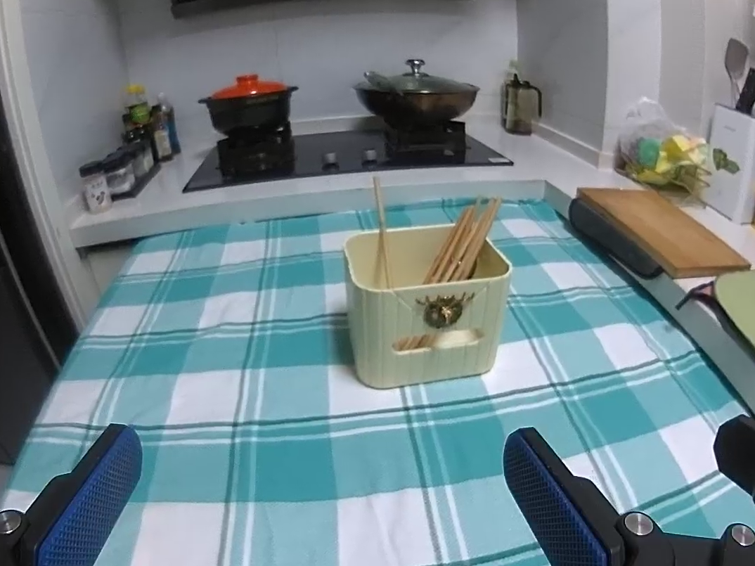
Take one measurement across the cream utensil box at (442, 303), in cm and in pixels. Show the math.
True size ≈ 15.9 cm
Endpoints: (348, 312), (506, 298)
Apparent size = √((506 − 348)² + (312 − 298)²) = 159 px
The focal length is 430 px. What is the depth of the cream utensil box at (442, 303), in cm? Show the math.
Depth = focal length × true size / apparent size = 430 × 15.9 / 159 = 43.0 cm
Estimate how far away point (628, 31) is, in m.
0.681
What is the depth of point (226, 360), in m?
0.512
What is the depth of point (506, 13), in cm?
107.9
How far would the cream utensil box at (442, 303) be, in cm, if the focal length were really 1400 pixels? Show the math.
Depth = focal length × true size / apparent size = 1400 × 15.9 / 159 = 140.0 cm
